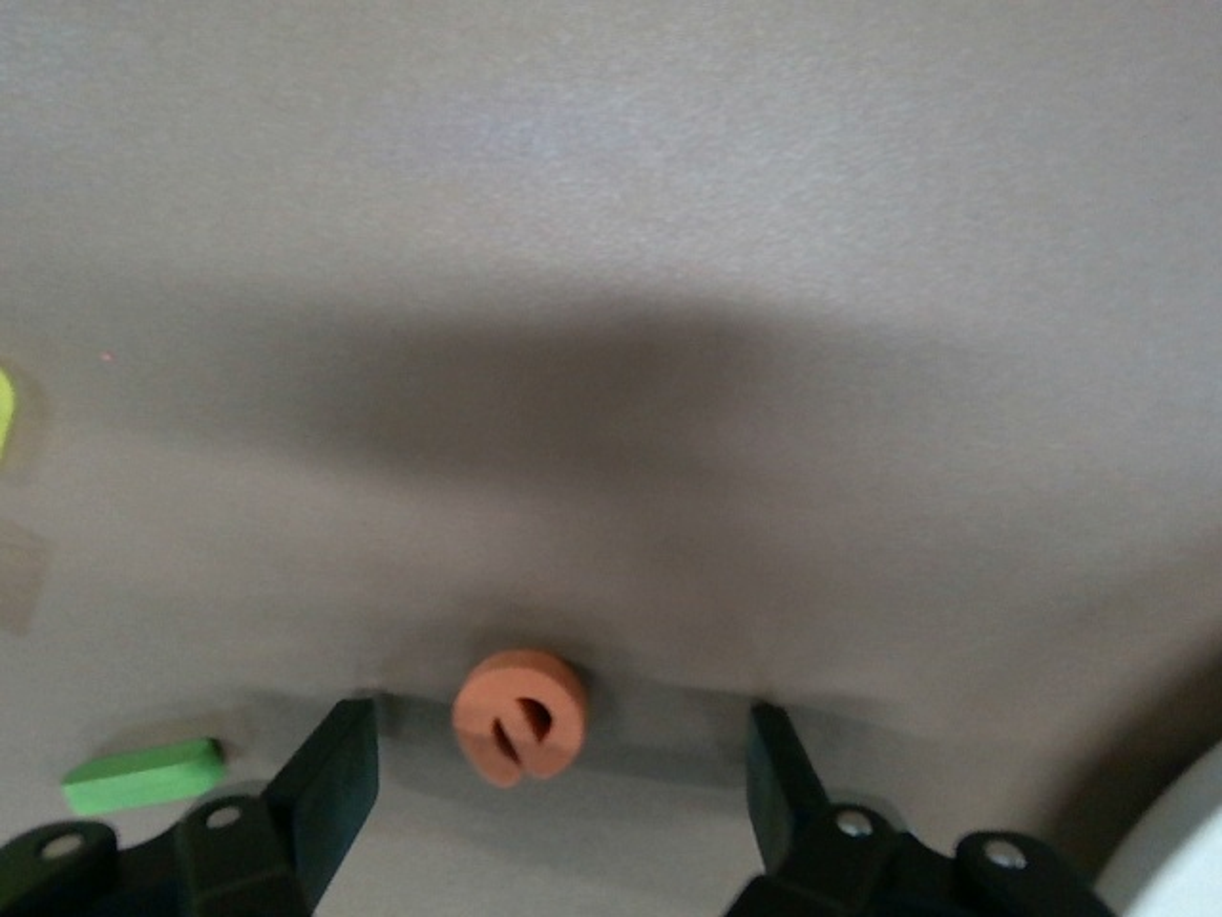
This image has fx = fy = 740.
Input: Width across the thin green foam bar at <176, 772>, please.
Output: 0.4 in
Input: What's the depth to the thin green foam bar at <176, 772>?
Output: 5.9 in
Input: I need the length of the thin green foam bar at <176, 772>.
Output: 1.3 in
